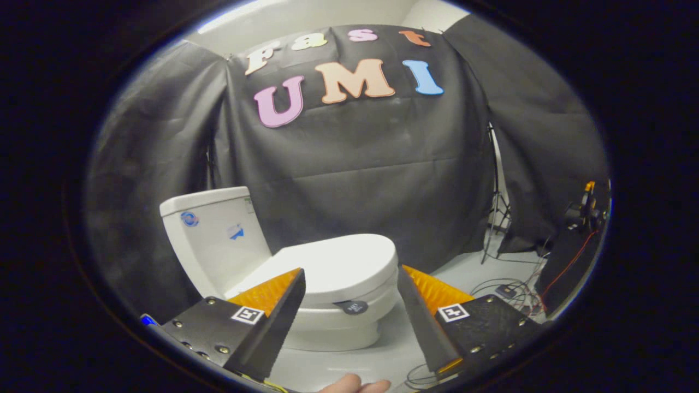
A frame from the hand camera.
Operator: Q: distance between pixel (354,145) and the light stand at (497,207)? No need to be exact.
Robot: Roughly 0.95 meters in a straight line.
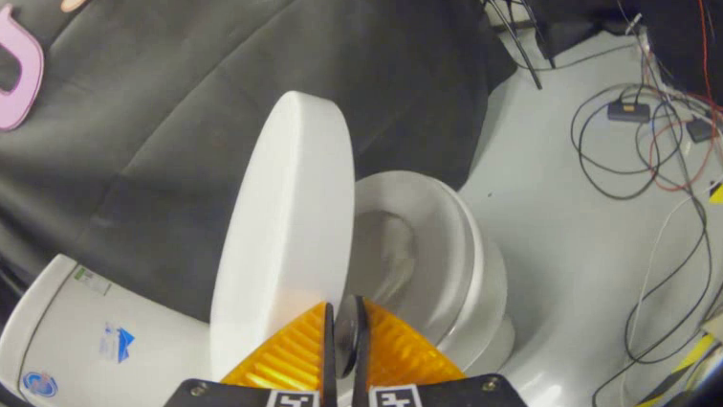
Operator: Q: distance between the white tank at (105,351) and pixel (382,353)? No need to be exact.
Robot: Roughly 0.43 meters in a straight line.
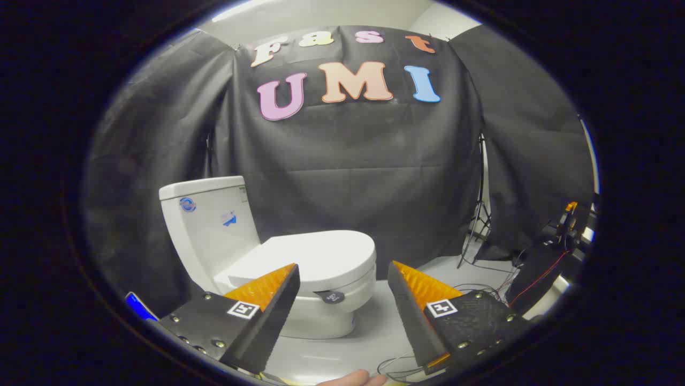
Operator: Q: distance between pixel (438,141) and pixel (383,151)? No need to be exact.
Robot: Roughly 0.29 meters in a straight line.
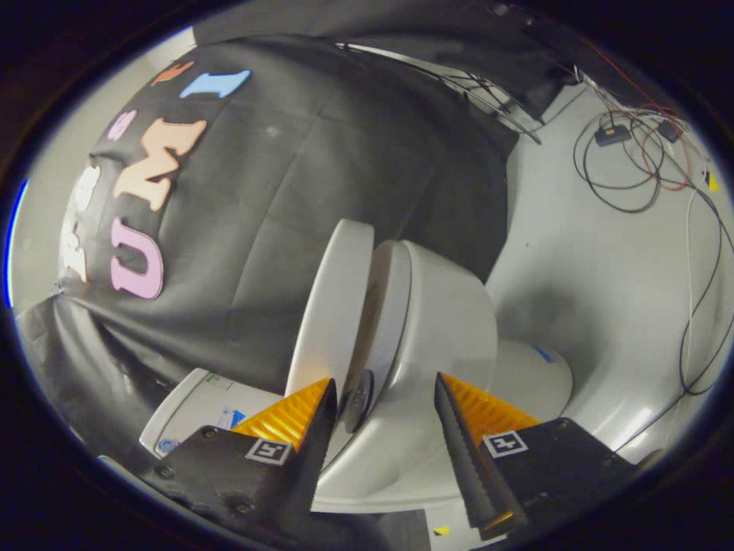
Operator: Q: distance between the black cloth wall at (316,177) and the floor at (576,252)? No need to be exact.
Robot: Roughly 0.68 meters in a straight line.
